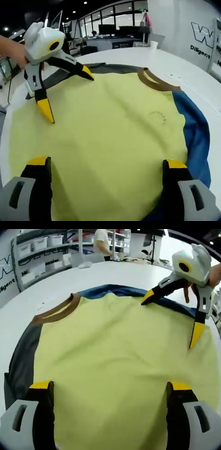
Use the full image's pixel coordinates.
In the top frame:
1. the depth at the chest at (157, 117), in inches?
About 6.1 inches from the camera.
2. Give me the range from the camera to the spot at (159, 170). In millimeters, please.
The camera is 97 millimeters from the spot at (159, 170).
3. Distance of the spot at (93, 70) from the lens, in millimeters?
About 296 millimeters from the camera.
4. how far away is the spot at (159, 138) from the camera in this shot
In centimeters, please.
12.8 centimeters.
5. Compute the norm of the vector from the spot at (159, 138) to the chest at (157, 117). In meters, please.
Approximately 0.040 meters.
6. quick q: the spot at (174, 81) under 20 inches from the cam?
Yes
